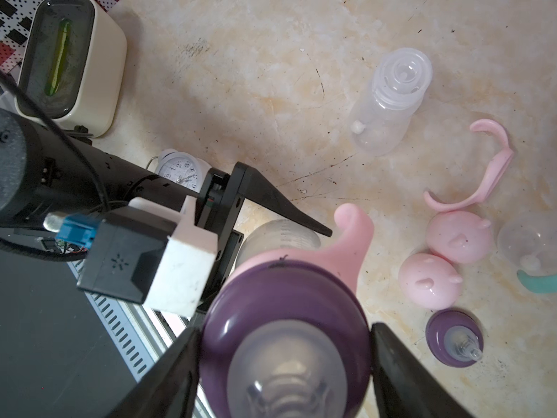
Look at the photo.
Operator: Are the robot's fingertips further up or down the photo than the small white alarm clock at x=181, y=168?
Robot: down
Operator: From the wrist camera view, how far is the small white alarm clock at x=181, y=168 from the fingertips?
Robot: 12.7 inches
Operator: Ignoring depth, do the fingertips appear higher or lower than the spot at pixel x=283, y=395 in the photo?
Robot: higher
